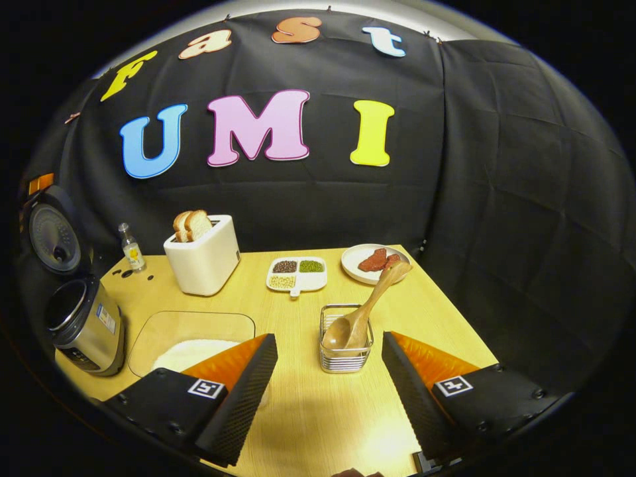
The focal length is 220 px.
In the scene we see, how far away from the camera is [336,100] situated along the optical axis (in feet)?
2.026

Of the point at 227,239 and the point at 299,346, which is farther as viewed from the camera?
the point at 227,239

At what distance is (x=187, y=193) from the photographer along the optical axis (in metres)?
0.650

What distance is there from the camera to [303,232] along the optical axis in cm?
81.1

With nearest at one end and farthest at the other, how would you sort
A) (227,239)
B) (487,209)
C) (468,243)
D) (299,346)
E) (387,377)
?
(387,377) → (299,346) → (227,239) → (487,209) → (468,243)

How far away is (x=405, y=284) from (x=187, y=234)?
57.1 cm

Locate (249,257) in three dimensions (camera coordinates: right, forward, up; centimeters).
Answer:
(-22.6, 67.2, -6.9)

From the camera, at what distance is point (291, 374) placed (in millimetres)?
289

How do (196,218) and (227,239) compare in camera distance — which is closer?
(196,218)

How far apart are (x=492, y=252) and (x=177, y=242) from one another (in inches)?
41.34

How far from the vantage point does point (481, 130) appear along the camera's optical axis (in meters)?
0.569

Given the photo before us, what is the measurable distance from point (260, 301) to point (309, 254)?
261 mm

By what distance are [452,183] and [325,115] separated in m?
0.620

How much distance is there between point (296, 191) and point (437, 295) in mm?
591

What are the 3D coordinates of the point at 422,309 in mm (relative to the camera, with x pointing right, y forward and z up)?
(242, 429, -188)

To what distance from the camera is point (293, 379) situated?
0.912 feet

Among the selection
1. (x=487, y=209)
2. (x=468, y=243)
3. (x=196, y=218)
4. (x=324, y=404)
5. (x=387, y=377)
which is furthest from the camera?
(x=468, y=243)

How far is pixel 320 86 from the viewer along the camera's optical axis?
1.913ft

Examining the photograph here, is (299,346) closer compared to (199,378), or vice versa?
(199,378)

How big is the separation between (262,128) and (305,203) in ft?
1.149

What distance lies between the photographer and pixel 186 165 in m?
0.606

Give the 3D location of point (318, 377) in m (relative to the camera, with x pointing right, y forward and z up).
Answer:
(-0.003, 0.283, -0.261)

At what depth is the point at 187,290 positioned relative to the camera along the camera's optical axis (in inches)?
18.34
